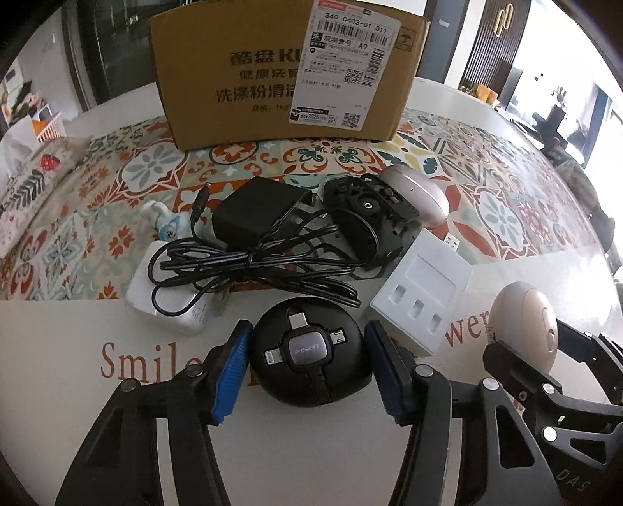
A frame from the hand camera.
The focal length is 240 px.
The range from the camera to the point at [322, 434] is 0.102 meters.
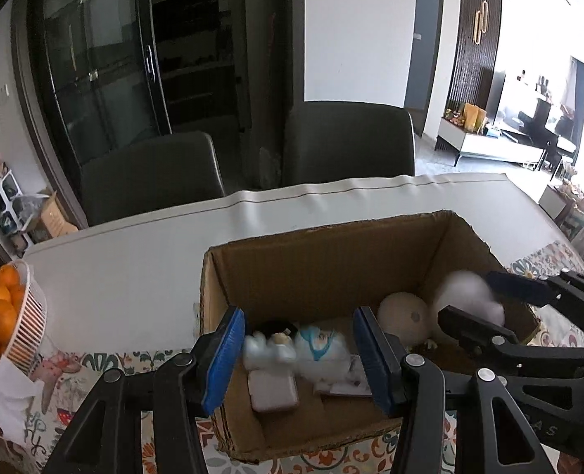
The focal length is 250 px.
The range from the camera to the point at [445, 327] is 0.125 meters.
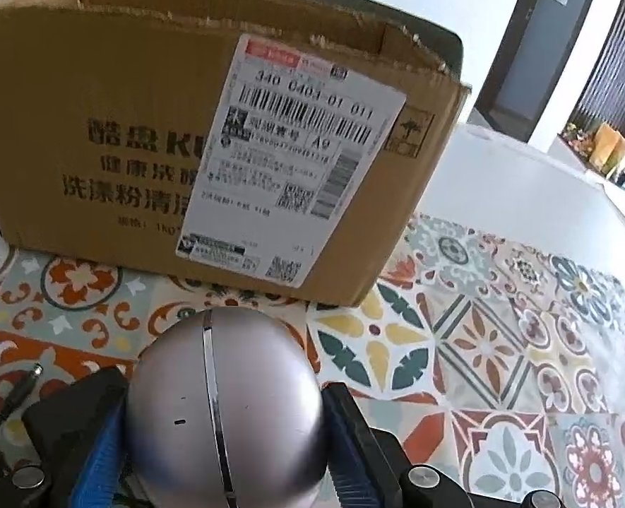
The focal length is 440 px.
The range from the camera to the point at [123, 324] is 0.218 meters.
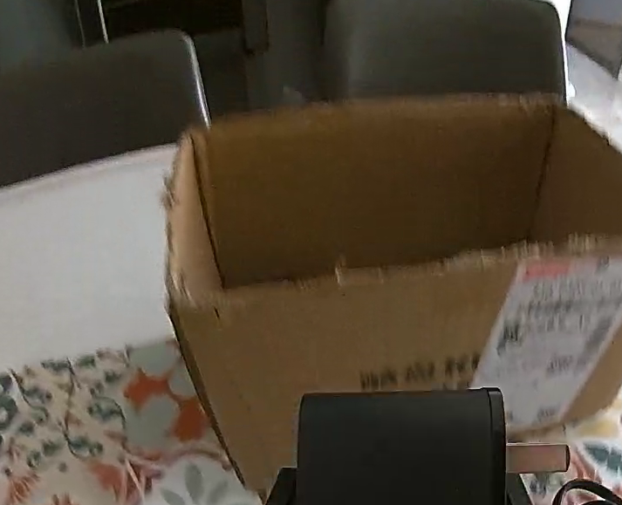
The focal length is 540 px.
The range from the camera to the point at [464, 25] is 0.742 meters.
